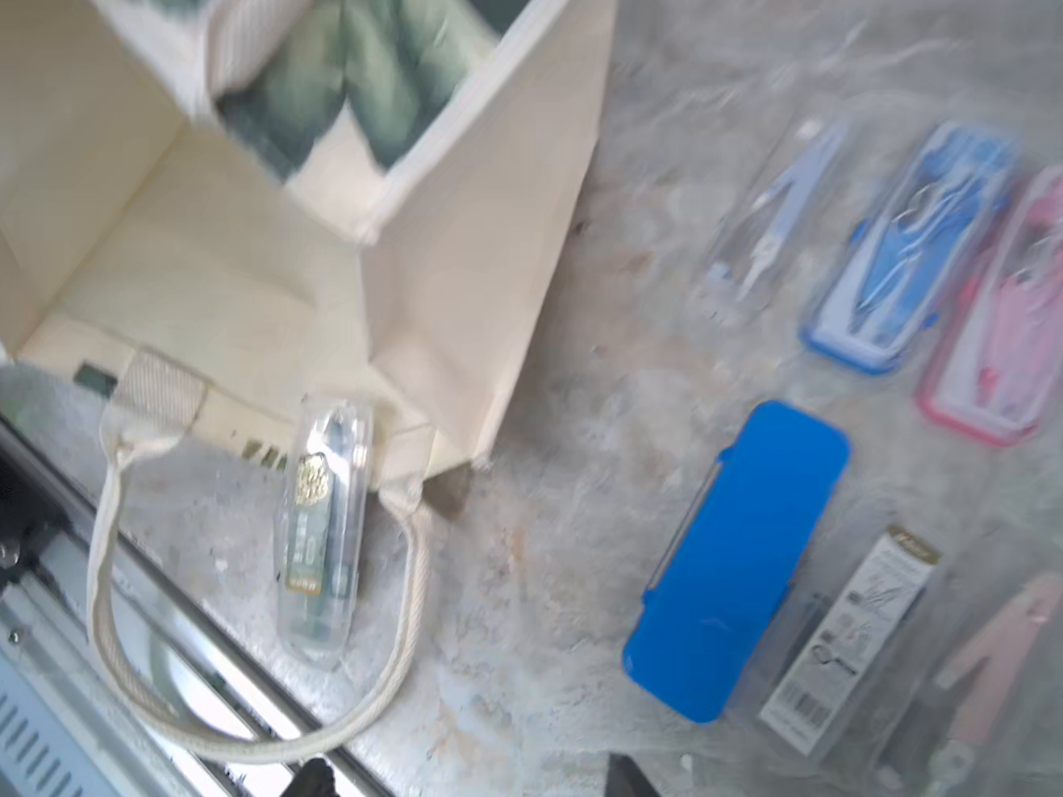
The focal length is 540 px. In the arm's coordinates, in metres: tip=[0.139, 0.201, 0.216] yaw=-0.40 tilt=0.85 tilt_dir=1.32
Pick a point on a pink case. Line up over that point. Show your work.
Pink case: pixel (1024, 306)
Spot straight below the gripper: (532, 720)
Gap right in the picture ~ 0.267 m
Gap up in the picture ~ 0.191 m
Picture right, in the arm's axes = (cos(yaw), sin(yaw)) = (cos(-0.40), sin(-0.40)) = (0.921, -0.389)
Picture up, in the arm's axes = (-sin(yaw), cos(yaw)) = (0.389, 0.921)
Move = gap right * picture right + gap up * picture up = 0.267 * (0.921, -0.389) + 0.191 * (0.389, 0.921) = (0.320, 0.072) m
Goal = tip + move = (0.139, 0.201) + (0.320, 0.072) = (0.459, 0.273) m
Distance to move = sqrt(0.320**2 + 0.072**2) = 0.328 m
Lined up to begin with (within 0.02 m)? 0.328 >= 0.02, so no
